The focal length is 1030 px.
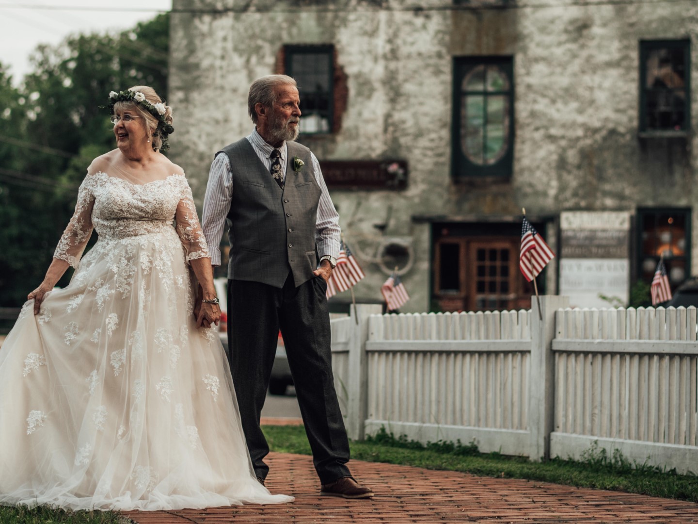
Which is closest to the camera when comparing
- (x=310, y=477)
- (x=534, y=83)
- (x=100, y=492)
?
(x=100, y=492)

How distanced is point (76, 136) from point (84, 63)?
393 centimetres

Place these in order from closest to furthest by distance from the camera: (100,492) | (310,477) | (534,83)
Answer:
(100,492) → (310,477) → (534,83)

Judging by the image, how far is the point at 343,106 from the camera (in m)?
20.0

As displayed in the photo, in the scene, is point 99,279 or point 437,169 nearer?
point 99,279

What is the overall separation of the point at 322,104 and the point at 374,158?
152 centimetres

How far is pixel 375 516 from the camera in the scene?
4850 mm

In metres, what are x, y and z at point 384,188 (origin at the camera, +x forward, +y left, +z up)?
(19.87, -0.68, 1.43)

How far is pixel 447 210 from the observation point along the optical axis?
19.7 meters

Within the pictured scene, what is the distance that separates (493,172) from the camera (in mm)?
19804

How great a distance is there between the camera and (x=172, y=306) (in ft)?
18.3

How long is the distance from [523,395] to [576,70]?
1288 centimetres

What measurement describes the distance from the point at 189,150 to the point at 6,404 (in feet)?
51.5

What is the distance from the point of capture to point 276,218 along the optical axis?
5.53 m

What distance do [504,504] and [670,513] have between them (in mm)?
831

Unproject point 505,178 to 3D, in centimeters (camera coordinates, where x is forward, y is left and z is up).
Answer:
(1960, -300, 160)

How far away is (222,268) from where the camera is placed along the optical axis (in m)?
19.9

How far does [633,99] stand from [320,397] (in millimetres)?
15153

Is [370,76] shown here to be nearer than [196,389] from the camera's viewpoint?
No

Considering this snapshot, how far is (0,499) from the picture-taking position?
4936 mm

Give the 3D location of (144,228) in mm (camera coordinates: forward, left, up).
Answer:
(5666, 1128, 183)

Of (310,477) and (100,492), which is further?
(310,477)

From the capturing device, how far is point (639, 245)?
1903 centimetres
